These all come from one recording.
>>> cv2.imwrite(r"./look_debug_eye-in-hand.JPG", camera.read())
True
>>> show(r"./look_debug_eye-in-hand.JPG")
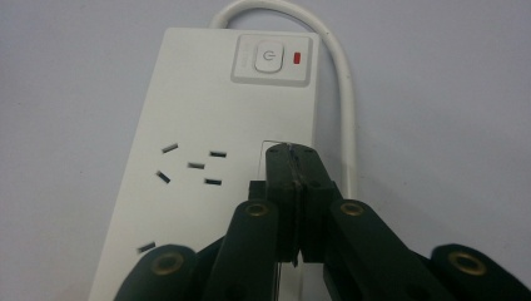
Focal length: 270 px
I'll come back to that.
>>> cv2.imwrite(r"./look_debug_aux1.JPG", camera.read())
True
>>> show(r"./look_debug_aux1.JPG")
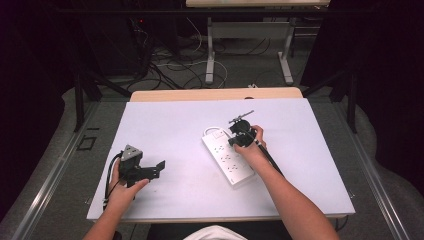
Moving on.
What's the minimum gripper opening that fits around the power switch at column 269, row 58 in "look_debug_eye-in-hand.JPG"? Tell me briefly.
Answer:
The width across the power switch at column 269, row 58 in "look_debug_eye-in-hand.JPG" works out to 13 millimetres.
